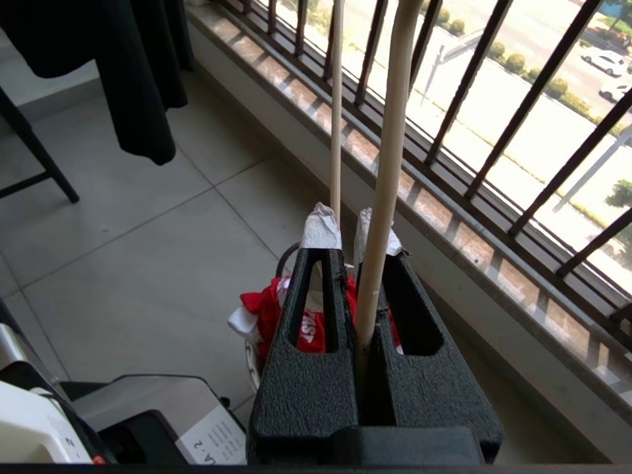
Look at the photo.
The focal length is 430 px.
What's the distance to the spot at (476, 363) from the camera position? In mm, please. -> 1108 millimeters
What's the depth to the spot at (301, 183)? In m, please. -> 1.365 meters
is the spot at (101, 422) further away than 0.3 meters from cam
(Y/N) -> Y
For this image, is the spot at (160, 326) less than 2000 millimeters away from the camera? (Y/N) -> Y
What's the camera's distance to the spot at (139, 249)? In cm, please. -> 119.7 centimeters
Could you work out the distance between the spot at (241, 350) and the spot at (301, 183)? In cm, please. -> 56.0 centimeters
